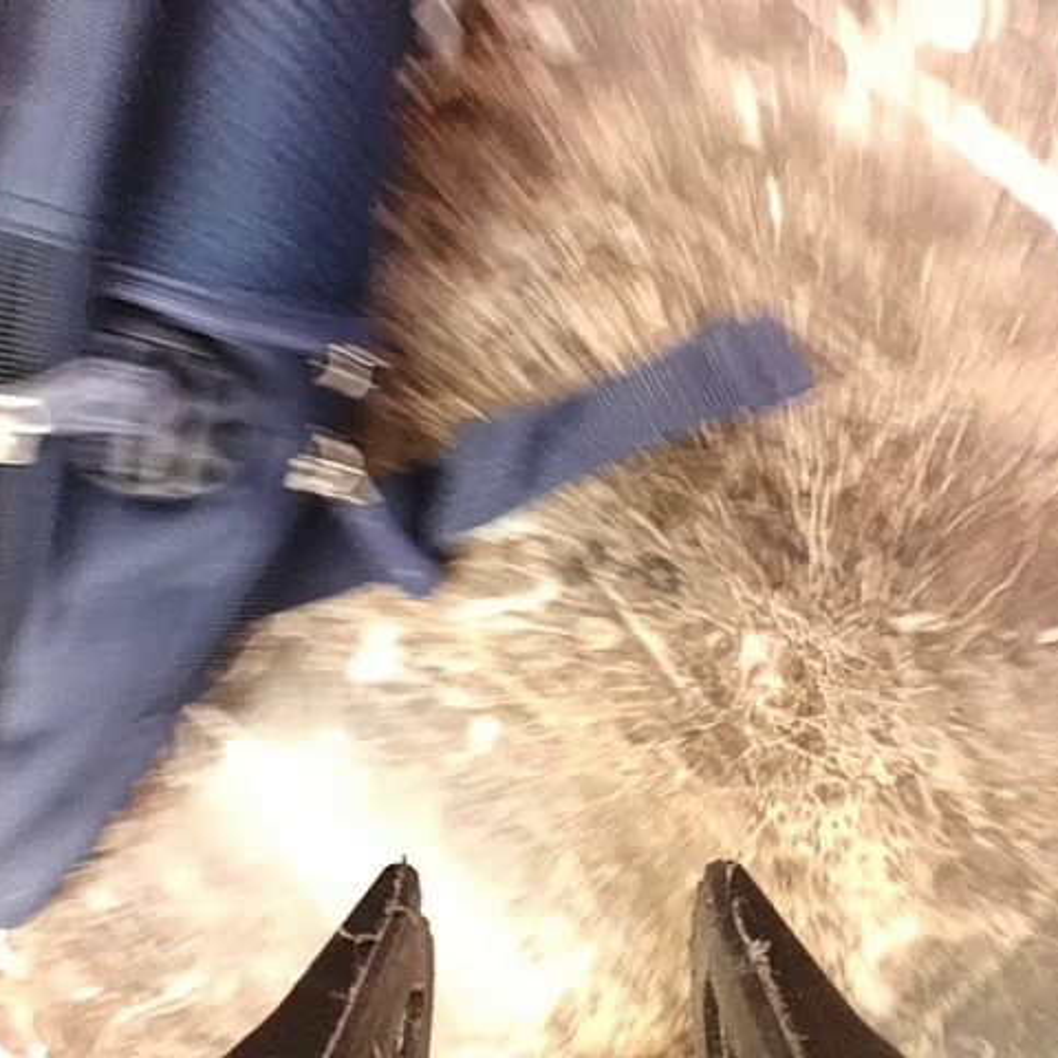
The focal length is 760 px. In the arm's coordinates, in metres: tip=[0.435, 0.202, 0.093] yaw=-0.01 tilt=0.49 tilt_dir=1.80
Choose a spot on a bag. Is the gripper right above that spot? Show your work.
Bag: at (126, 336)
Spot straight below the gripper: (604, 762)
Gap right in the picture ≈ -0.078 m
Gap up in the picture ≈ 0.087 m
Picture right, in the arm's axes = (cos(yaw), sin(yaw)) = (cos(-0.01), sin(-0.01)) = (1.000, -0.010)
Picture up, in the arm's axes = (-sin(yaw), cos(yaw)) = (0.010, 1.000)
Move = gap right × picture right + gap up × picture up = -0.078 × (1.000, -0.010) + 0.087 × (0.010, 1.000) = (-0.077, 0.088) m
New position = tip + move = (0.435, 0.202) + (-0.077, 0.088) = (0.358, 0.290) m
Distance to move = √((-0.077)² + 0.088²) = 0.117 m
Lined up (within 0.02 m)? 0.117 ≥ 0.02, so no
